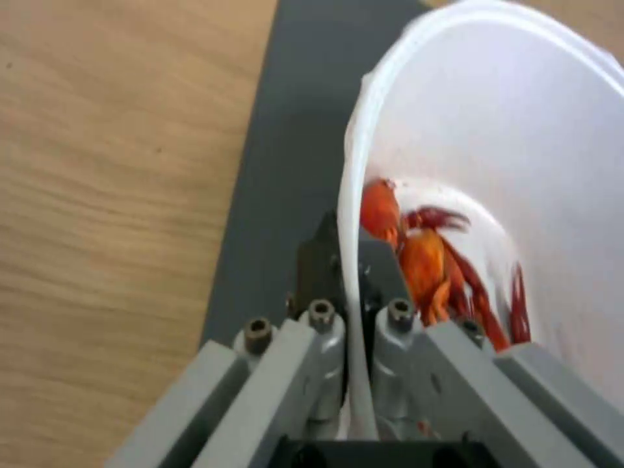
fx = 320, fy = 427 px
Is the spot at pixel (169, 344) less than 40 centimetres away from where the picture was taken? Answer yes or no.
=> Yes.
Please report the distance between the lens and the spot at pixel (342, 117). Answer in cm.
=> 25.5
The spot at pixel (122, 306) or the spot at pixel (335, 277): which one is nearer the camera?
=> spot at pixel (335, 277)
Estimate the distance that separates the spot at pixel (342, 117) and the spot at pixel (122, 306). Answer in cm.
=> 18.3
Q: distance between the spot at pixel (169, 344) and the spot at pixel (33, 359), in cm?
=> 6.1
